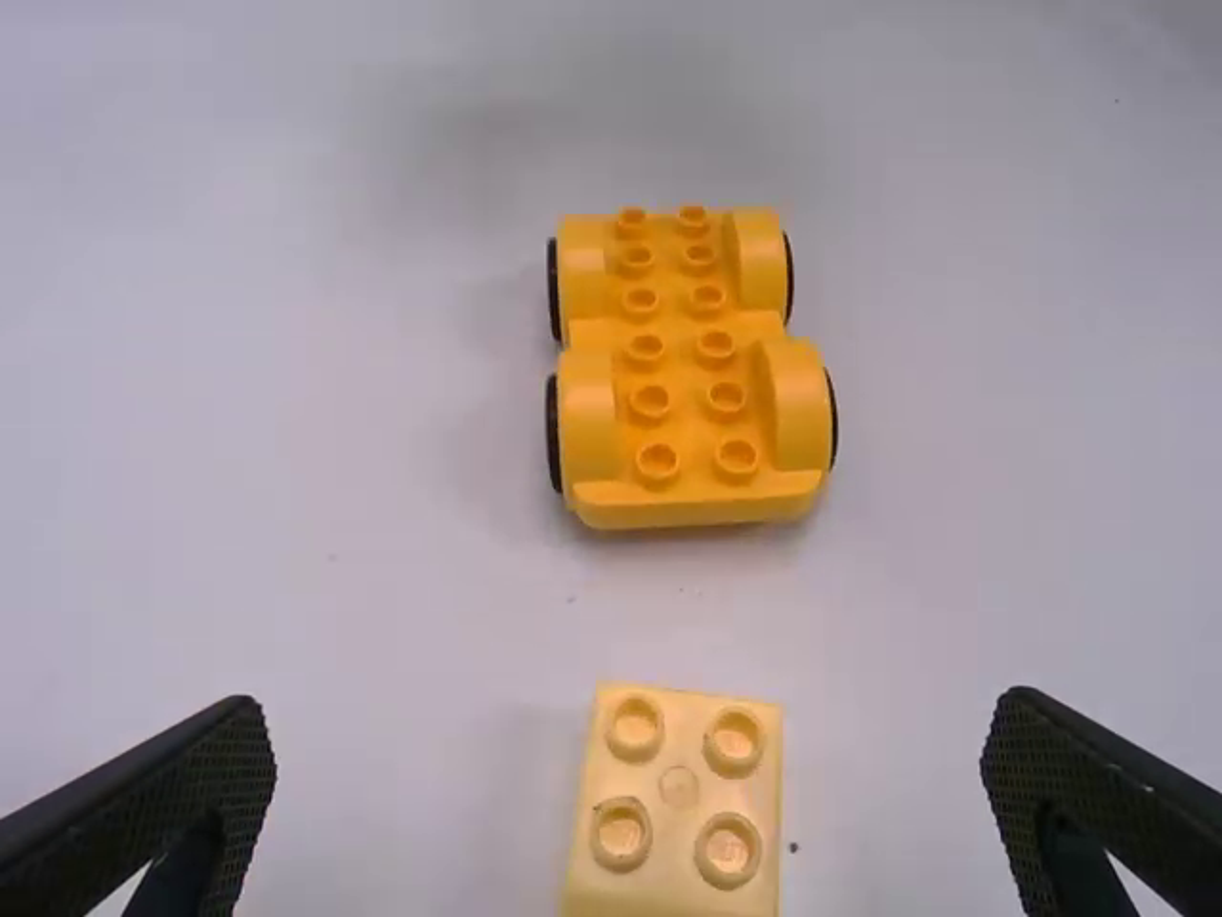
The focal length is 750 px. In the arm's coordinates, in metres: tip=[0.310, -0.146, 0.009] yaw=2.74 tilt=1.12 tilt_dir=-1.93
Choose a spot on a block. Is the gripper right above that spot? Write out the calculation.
Block: at (674, 801)
Going straight down, the gripper lands at: (645, 795)
Gap right in the picture ≈ 0.004 m
Gap up in the picture ≈ 0.000 m
Picture right, in the arm's axes = (cos(yaw), sin(yaw)) = (cos(2.74), sin(2.74)) = (-0.920, 0.391)
Picture up, in the arm's axes = (-sin(yaw), cos(yaw)) = (-0.391, -0.920)
Move = gap right × picture right + gap up × picture up = 0.004 × (-0.920, 0.391) + 0.000 × (-0.391, -0.920) = (-0.004, 0.002) m
Target = tip + move = (0.310, -0.146) + (-0.004, 0.002) = (0.306, -0.144) m
Distance to move = √((-0.004)² + 0.002²) = 0.004 m
Lined up (within 0.02 m)? 0.004 < 0.02, so yes
